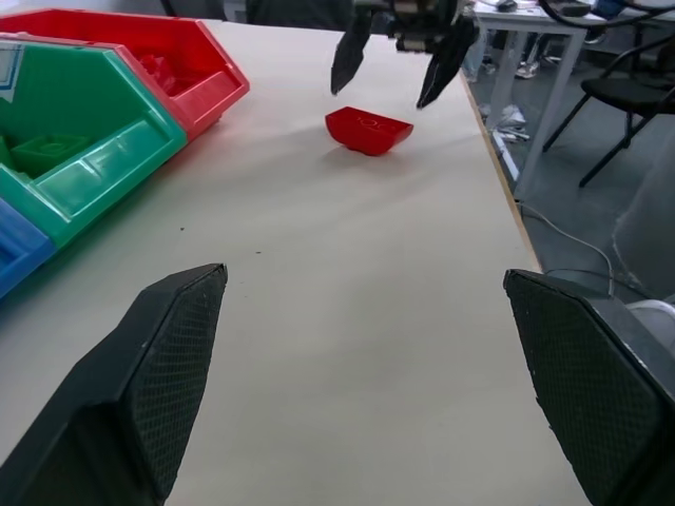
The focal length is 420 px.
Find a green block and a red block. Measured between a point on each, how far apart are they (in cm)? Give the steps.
Green block: pixel (113, 118), depth ~ 26.5 cm
Red block: pixel (371, 134), depth ~ 31.6 cm
Offset across the image ~ 17.1 cm
Depth offset = 31.6 - 26.5 = 5.1 cm
Total distance = sqrt(offset across the image**2 + depth offset**2) = sqrt(17.1**2 + 5.1**2) = 17.8 cm
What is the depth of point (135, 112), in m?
0.26
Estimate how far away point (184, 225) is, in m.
0.24
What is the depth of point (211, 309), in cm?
9.1
